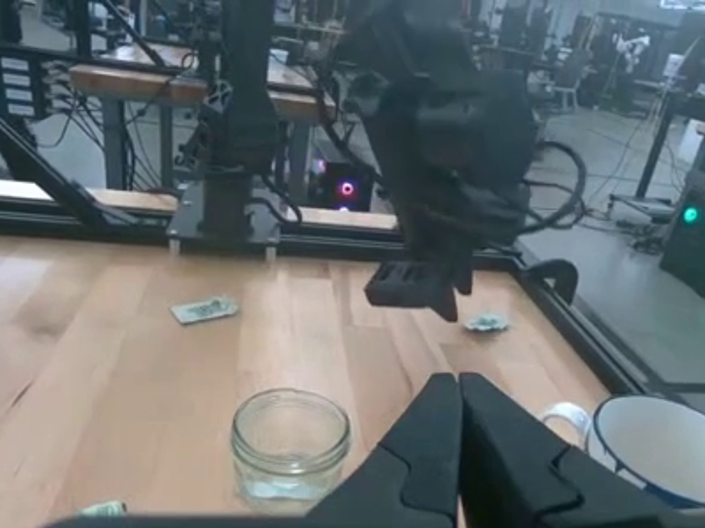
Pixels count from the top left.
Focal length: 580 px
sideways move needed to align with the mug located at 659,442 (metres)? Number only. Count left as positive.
-0.127
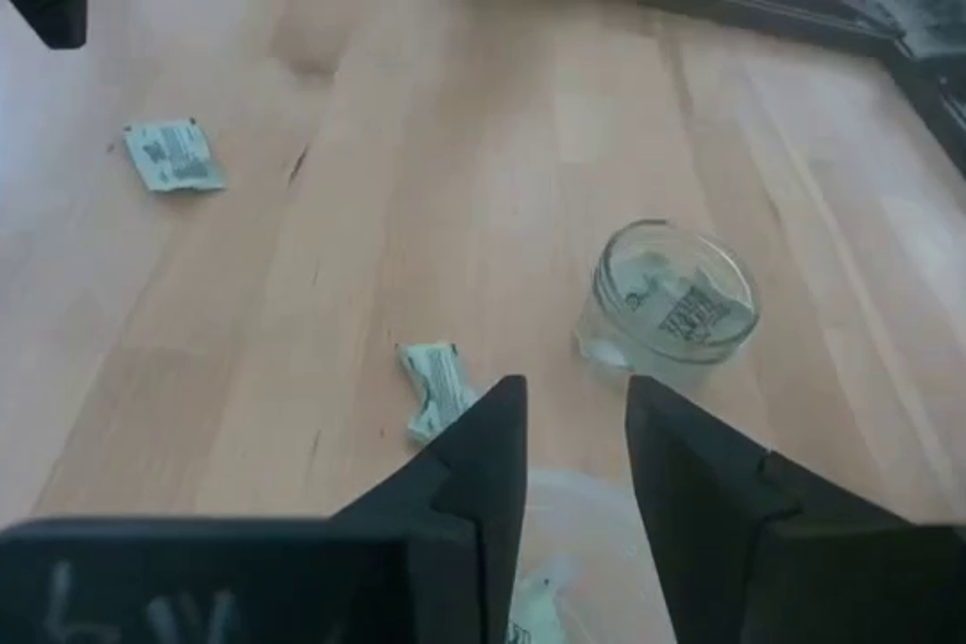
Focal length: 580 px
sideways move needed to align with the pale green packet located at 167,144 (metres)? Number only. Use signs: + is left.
0.193
